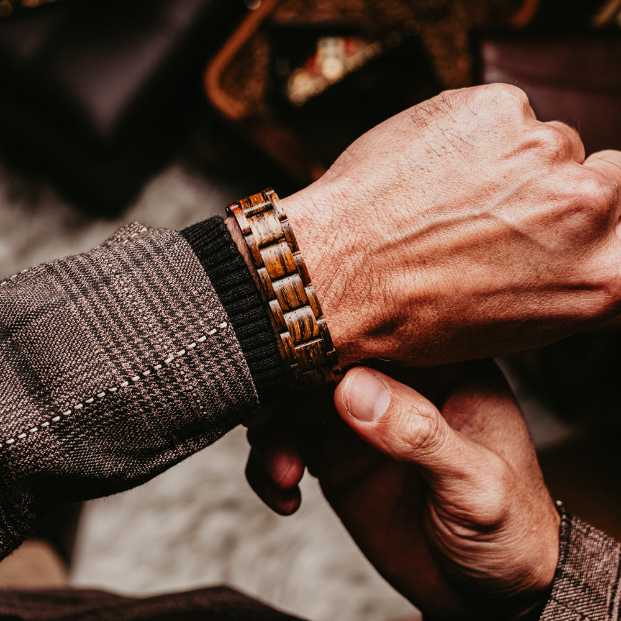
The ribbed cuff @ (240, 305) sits 22cm from the camera.
